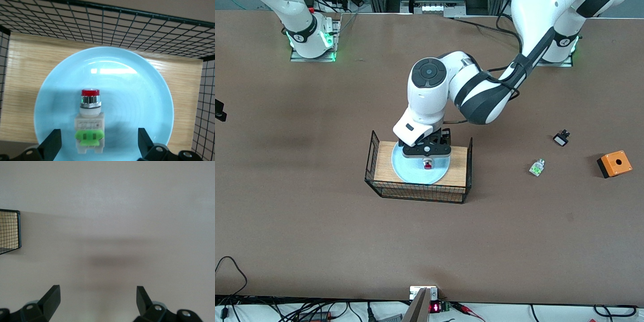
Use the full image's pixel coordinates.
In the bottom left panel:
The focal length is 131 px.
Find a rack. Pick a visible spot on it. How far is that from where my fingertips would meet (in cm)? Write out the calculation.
Where the fingertips would meet: pixel (99, 289), depth ~ 16.4 cm
Rack: pixel (10, 231), depth ~ 52.7 cm
Forward = object depth - fingertip depth = 52.7 - 16.4 = 36.3 cm
Right of the fingertips ~ -39.1 cm
Down from the fingertips ~ -10.2 cm
Total distance = sqrt(forward**2 + right**2 + down**2) = sqrt(36.3**2 + (-39.1)**2 + (-10.2)**2) = 54.3 cm
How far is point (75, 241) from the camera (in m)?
0.557
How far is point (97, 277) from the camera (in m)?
0.586
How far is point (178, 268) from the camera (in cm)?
57.9
